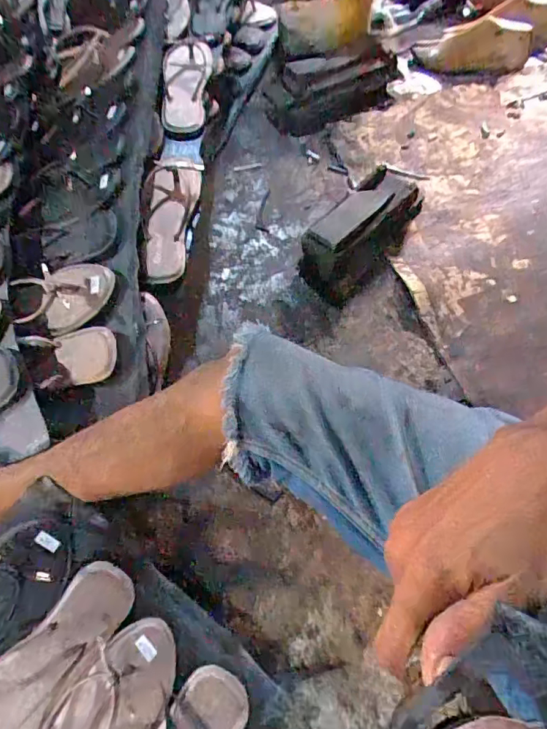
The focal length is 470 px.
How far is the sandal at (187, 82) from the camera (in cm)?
83.0
